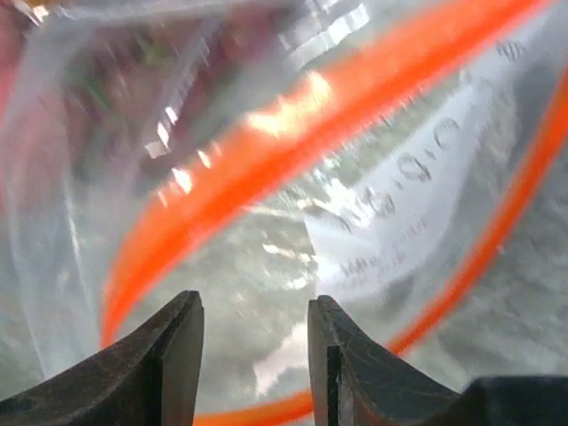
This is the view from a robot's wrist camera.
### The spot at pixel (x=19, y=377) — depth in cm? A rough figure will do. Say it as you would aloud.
Twenty-six centimetres.

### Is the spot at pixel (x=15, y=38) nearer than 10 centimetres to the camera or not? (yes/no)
No.

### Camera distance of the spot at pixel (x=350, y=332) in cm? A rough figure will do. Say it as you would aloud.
Eleven centimetres.

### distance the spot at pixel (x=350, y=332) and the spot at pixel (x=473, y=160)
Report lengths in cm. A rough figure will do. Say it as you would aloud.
Ten centimetres.

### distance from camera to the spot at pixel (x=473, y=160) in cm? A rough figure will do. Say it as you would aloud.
Nineteen centimetres.

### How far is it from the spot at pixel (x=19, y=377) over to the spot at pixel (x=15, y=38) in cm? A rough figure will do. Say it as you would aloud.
Seventeen centimetres.

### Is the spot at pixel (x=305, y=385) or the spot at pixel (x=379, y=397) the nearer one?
The spot at pixel (x=379, y=397).

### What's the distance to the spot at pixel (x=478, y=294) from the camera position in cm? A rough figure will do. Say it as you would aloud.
Nineteen centimetres.

